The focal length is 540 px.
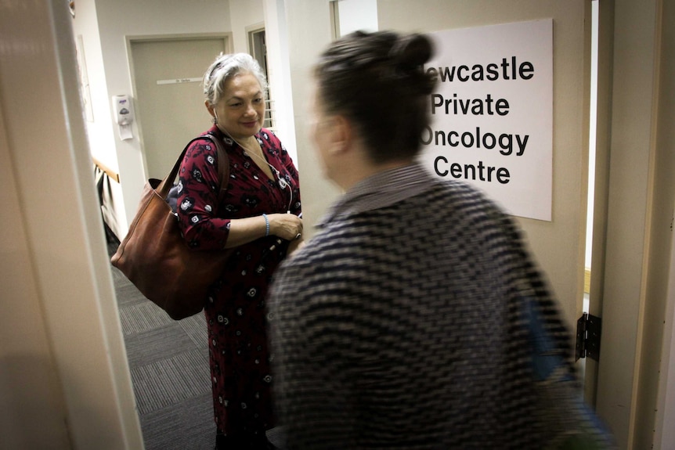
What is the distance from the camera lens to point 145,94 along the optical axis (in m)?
5.00

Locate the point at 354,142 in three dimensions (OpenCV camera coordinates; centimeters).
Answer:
(3, -12, 81)

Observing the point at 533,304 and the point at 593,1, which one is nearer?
the point at 533,304

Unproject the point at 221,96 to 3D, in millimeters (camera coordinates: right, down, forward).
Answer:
(-400, -442, 1864)

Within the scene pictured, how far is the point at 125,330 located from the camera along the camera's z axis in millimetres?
3678

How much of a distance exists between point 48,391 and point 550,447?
0.77m

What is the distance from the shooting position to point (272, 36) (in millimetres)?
4066

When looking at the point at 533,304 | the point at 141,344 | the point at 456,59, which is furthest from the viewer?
the point at 141,344

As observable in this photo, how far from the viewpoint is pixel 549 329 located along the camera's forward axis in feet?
2.96

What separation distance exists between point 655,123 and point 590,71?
0.20 meters

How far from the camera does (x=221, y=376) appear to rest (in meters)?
1.99

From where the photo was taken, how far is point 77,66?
1.22 feet

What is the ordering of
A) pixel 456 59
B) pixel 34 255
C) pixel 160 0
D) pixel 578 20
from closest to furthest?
pixel 34 255
pixel 578 20
pixel 456 59
pixel 160 0

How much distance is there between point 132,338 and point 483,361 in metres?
3.24

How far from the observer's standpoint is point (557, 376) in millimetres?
892

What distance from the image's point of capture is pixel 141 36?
15.6 feet

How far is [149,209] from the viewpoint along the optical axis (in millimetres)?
1842

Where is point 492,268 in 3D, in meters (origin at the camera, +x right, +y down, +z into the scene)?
(0.23, 0.06, 0.81)

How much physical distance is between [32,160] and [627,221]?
1375 millimetres

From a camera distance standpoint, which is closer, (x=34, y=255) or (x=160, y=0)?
(x=34, y=255)

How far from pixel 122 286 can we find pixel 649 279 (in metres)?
4.19

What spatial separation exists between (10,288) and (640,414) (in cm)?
159

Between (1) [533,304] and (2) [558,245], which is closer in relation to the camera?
(1) [533,304]
